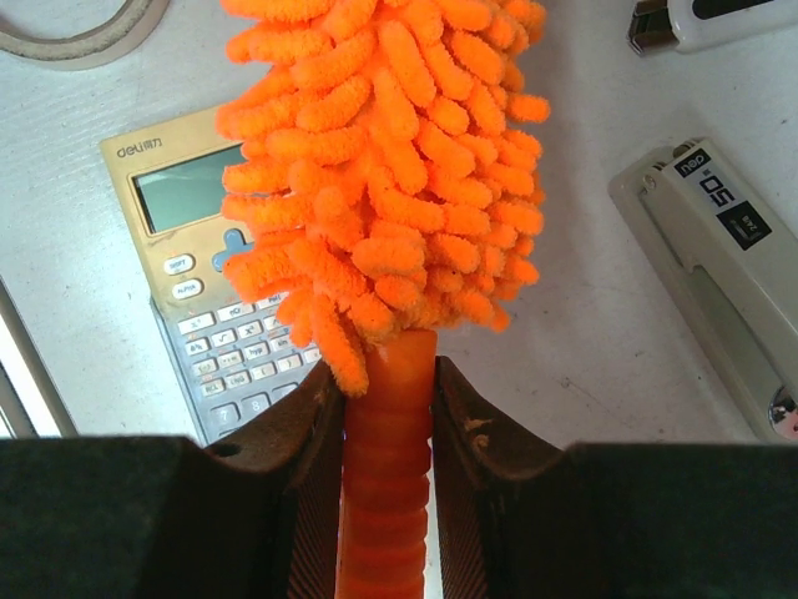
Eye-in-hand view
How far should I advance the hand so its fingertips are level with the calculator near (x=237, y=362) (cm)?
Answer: 2.4 cm
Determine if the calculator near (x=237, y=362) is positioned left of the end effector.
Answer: yes
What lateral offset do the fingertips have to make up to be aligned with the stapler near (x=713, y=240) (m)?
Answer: 0.116 m to the right
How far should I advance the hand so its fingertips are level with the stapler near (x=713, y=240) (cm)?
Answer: 5.1 cm
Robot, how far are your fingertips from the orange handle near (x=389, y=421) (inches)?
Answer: 1.2 in
